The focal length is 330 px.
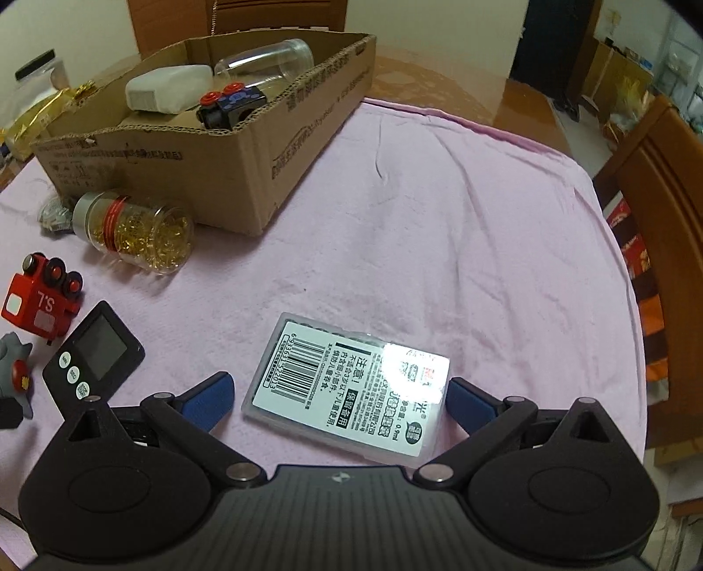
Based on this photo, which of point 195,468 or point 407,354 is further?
point 407,354

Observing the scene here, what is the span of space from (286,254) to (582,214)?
24.3 cm

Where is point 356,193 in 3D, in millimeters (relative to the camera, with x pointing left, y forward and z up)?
(-10, 217, 75)

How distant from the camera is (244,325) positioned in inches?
6.50

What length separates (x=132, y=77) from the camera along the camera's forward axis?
0.241 meters

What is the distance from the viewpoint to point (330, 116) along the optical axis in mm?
220

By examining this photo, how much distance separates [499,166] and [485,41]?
5.929ft

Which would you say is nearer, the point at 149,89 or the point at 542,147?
the point at 149,89

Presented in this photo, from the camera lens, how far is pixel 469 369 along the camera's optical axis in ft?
0.497

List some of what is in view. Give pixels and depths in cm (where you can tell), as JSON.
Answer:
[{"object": "cardboard box", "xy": [246, 167], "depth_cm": 14.5}, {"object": "clear plastic case", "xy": [352, 389]}]

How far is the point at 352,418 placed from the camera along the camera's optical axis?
5.42 inches

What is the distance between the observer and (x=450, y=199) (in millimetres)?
214

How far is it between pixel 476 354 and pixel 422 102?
286 millimetres

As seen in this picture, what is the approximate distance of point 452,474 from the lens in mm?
56

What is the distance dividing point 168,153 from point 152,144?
1.2cm

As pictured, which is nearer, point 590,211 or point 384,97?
point 590,211

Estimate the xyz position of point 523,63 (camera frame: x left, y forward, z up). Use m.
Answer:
(-1.804, 2.220, 2.369)

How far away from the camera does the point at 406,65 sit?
1.226 feet
